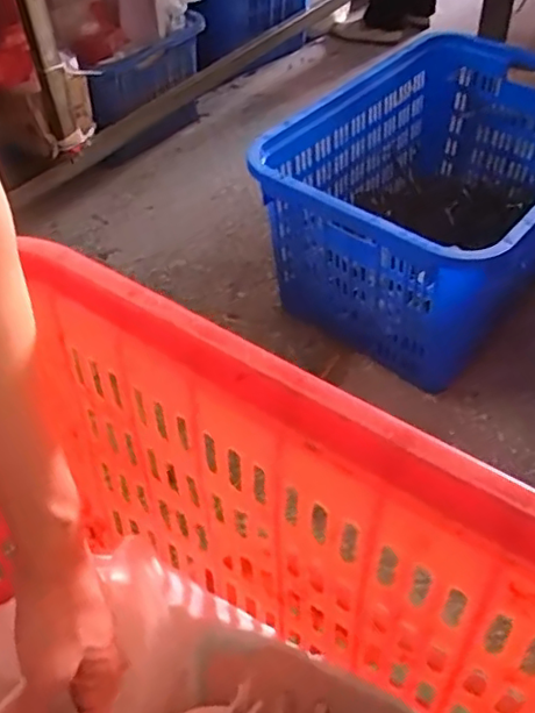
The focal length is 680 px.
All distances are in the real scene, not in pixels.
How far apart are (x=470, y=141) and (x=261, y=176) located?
0.685 m

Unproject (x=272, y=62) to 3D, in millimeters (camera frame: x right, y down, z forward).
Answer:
(18, -1009, 2261)

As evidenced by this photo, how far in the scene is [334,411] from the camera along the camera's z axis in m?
0.321

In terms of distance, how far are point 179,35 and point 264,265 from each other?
2.263 feet

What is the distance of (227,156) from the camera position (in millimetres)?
1807

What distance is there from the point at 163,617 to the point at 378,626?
21.1 cm

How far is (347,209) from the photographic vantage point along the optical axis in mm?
1020

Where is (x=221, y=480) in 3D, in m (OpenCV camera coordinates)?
(-0.026, 0.071, 0.403)

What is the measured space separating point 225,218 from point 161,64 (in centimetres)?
47.1

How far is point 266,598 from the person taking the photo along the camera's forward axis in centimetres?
48.6

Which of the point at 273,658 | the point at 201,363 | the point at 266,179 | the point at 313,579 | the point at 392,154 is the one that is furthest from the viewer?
the point at 392,154

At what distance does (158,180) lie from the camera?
1715 mm

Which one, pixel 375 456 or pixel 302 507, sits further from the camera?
pixel 302 507

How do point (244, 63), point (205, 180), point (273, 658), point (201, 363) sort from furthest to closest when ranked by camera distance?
point (244, 63)
point (205, 180)
point (273, 658)
point (201, 363)

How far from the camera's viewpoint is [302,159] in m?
1.266

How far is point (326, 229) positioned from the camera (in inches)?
43.79

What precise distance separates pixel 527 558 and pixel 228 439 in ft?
0.517

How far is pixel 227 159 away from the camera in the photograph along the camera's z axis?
179.7cm

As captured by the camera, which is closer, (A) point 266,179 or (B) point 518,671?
(B) point 518,671

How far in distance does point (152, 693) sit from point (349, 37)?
221.1 cm

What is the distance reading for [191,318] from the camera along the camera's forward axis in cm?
35.8

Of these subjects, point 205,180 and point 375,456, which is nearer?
point 375,456

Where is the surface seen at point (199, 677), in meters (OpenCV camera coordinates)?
(-0.050, 0.236, 0.532)
